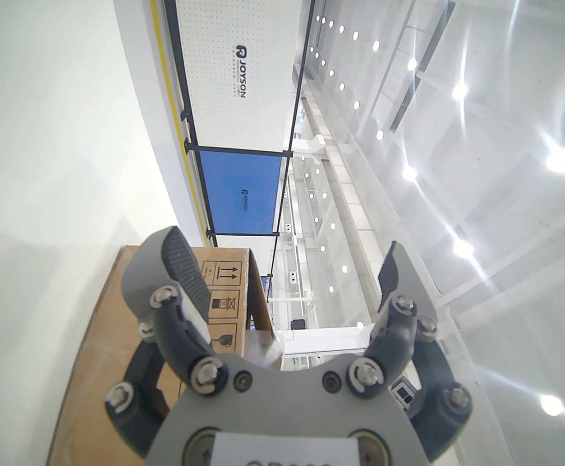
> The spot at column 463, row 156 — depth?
approximately 374.9cm
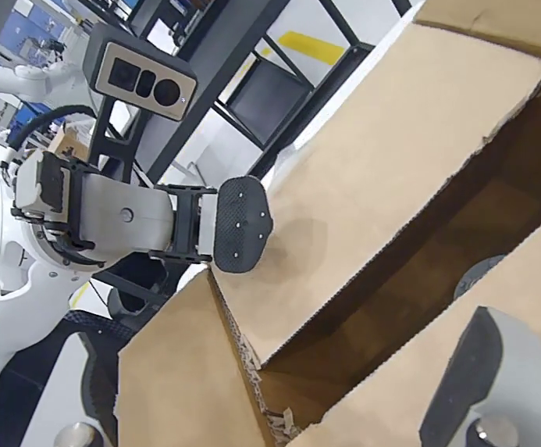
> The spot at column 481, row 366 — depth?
approximately 7.5cm
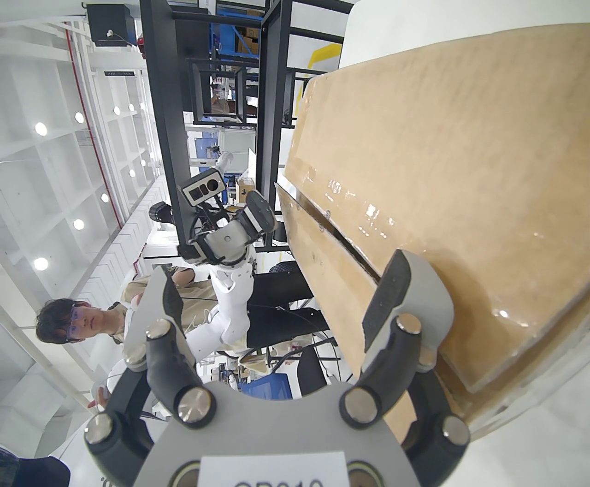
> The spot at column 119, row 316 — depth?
approximately 97.3cm
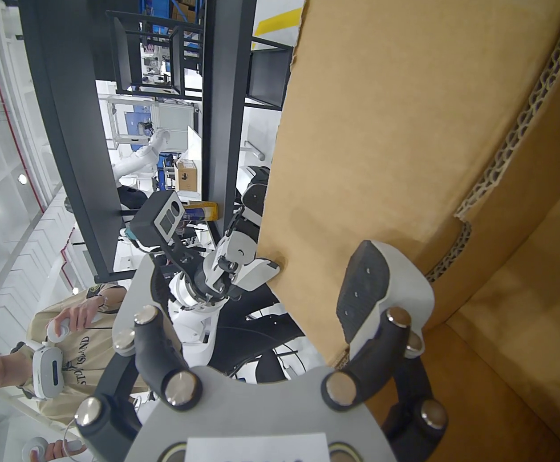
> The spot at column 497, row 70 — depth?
approximately 6.2cm
